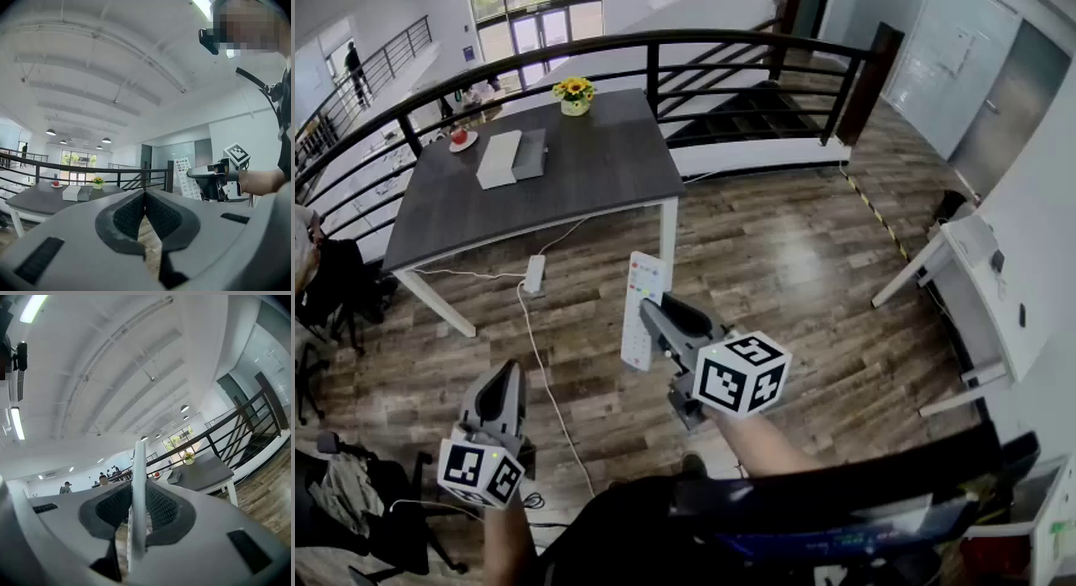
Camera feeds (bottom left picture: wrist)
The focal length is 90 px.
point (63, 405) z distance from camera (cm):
191.5
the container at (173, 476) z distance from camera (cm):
98.0
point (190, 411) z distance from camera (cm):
708.8
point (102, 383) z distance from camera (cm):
241.5
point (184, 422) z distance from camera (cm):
752.4
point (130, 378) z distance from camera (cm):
268.8
